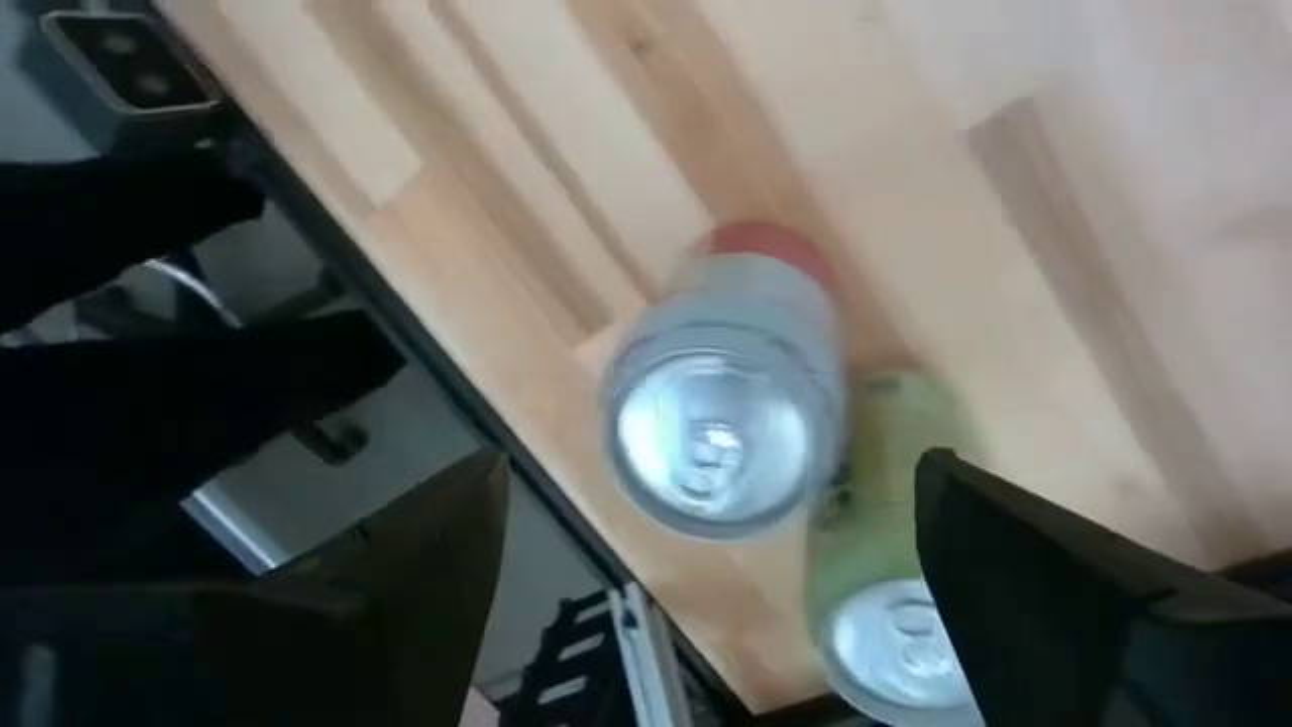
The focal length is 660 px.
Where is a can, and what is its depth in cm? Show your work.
Location: (723, 376)
Edge pixels: (604, 380), (842, 380)
Size in the image = 842 - 604 = 238 px
True size ≈ 6.3 cm
Distance from the camera = focal length * true size / size in the image = 660 * 6.3 / 238 = 17.5 cm
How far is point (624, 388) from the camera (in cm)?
17.1
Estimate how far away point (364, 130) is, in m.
0.290
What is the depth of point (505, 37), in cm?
25.7
